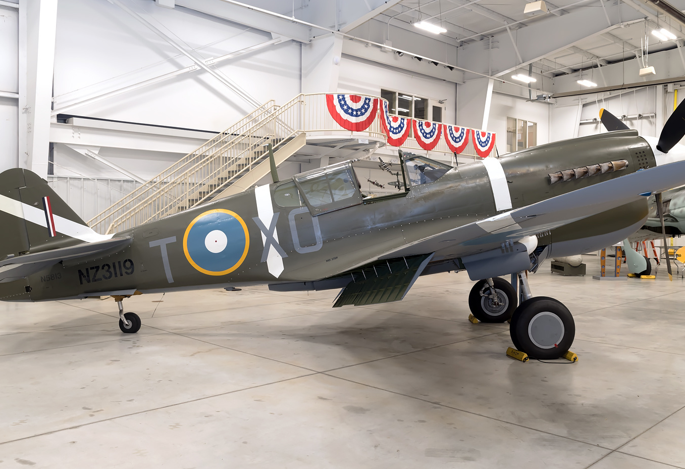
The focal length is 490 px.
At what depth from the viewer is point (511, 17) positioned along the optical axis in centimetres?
2067

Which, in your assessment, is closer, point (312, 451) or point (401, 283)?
point (312, 451)

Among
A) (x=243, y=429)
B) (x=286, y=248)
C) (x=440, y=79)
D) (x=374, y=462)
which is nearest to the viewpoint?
(x=374, y=462)

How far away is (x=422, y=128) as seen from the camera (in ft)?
58.5

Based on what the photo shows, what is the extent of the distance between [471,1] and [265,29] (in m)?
8.06

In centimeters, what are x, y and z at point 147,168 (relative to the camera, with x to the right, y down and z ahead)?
(-594, -201, 1494)

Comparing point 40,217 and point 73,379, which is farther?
point 40,217

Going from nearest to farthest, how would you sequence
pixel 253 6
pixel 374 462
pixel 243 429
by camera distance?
pixel 374 462
pixel 243 429
pixel 253 6

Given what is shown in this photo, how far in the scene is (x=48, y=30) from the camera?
11.3 metres

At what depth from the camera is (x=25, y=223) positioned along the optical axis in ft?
20.5

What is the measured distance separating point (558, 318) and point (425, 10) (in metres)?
17.5

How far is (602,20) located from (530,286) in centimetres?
1284

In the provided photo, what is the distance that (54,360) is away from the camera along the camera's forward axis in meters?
5.32

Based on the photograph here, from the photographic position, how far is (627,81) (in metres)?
26.0

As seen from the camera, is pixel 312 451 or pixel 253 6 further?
pixel 253 6

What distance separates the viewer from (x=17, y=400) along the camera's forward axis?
4.04 metres

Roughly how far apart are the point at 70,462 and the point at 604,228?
5455mm

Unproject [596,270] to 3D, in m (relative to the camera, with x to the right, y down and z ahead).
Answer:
(8.61, 1.21, 16.49)

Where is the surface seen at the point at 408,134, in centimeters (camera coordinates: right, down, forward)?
(228, -347, 1707)

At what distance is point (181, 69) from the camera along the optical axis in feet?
50.1

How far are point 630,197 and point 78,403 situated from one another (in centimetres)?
466

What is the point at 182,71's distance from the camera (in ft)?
50.0

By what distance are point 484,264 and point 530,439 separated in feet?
7.54
